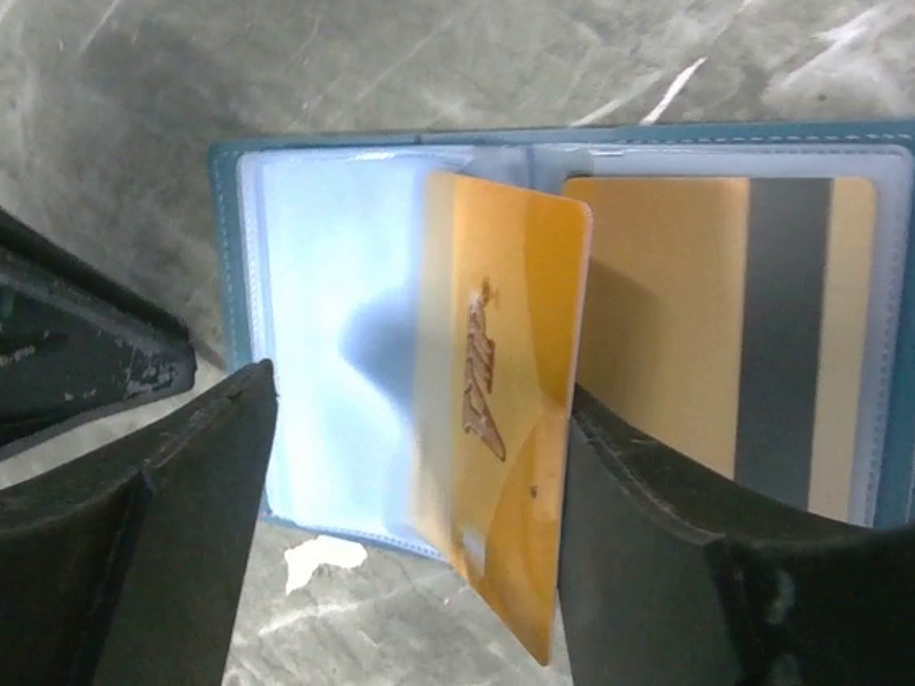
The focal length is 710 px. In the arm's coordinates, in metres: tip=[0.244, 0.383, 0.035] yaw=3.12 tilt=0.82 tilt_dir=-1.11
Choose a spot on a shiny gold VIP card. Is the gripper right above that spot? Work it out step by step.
Shiny gold VIP card: pixel (504, 264)
Going straight down, the gripper lands at: (422, 370)
Error right in the image ≈ 0.025 m
Error up in the image ≈ 0.027 m
Image right, in the arm's axes = (cos(yaw), sin(yaw)) = (cos(3.12), sin(3.12)) = (-1.000, 0.022)
Image up, in the arm's axes = (-sin(yaw), cos(yaw)) = (-0.022, -1.000)
Move = error right · image right + error up · image up = 0.025 · (-1.000, 0.022) + 0.027 · (-0.022, -1.000) = (-0.026, -0.026) m
Target = tip + move = (0.244, 0.383) + (-0.026, -0.026) = (0.218, 0.357) m
Length of the move = √((-0.026)² + (-0.026)²) = 0.037 m
Lined up (within 0.02 m)? 0.037 ≥ 0.02, so no
